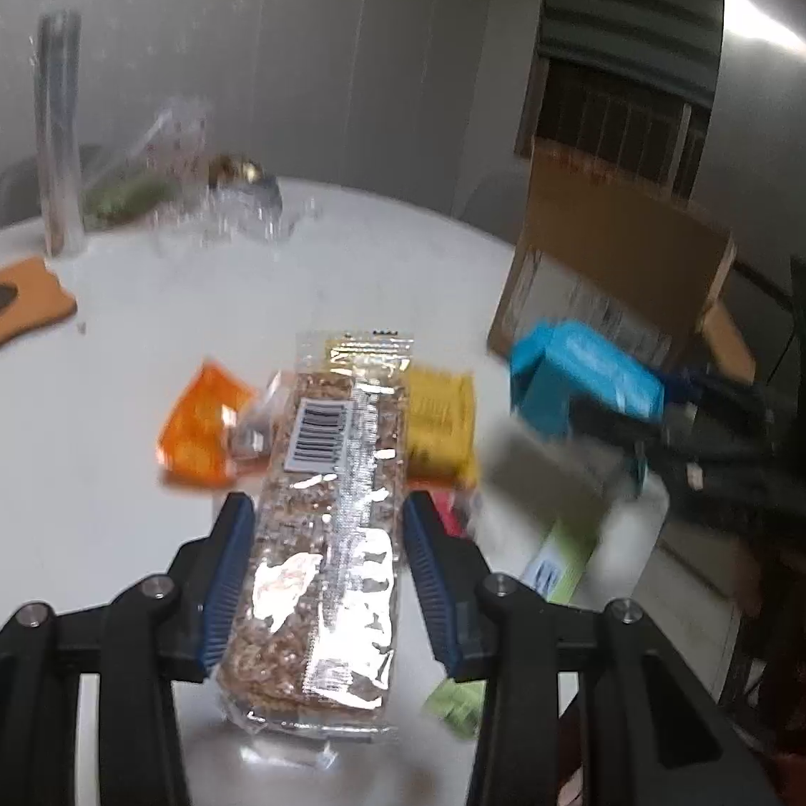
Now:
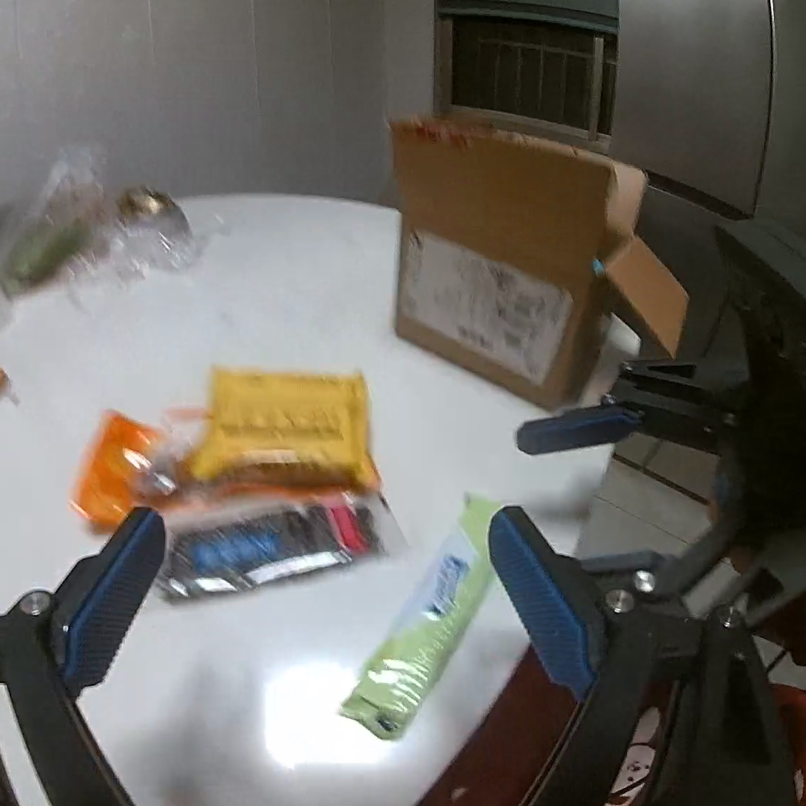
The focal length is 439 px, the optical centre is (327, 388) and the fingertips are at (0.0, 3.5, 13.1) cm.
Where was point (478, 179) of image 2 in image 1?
[607, 218]
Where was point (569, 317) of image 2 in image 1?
[663, 363]
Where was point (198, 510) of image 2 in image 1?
[292, 479]
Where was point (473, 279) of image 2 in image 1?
[581, 308]
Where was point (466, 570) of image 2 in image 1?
[555, 583]
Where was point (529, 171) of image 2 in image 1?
[655, 222]
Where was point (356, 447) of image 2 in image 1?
[464, 444]
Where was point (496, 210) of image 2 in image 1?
[619, 250]
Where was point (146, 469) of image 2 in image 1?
[239, 427]
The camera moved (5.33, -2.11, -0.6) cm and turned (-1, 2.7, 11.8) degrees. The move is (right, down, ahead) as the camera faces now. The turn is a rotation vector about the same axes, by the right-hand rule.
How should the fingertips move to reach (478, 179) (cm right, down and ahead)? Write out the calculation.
Match in image 1: (607, 218)
Lens distortion: too large to triangulate
Estimated depth: about 24.4 cm
Right of the camera: about 9.5 cm
Down from the camera: about -13.2 cm
From the fingertips = (right, down, depth) - fingertips = (9.5, -13.2, 24.4) - (0.0, 3.5, 13.1) = (9.5, -16.7, 11.3) cm
Between the fingers? no
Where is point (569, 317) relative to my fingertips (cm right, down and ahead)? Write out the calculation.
Match in image 1: (663, 363)
Lens distortion: too large to triangulate
Estimated depth: about 25.4 cm
Right of the camera: about 15.9 cm
Down from the camera: about -4.6 cm
From the fingertips = (right, down, depth) - fingertips = (15.9, -4.6, 25.4) - (0.0, 3.5, 13.1) = (15.9, -8.1, 12.3) cm
Between the fingers? no
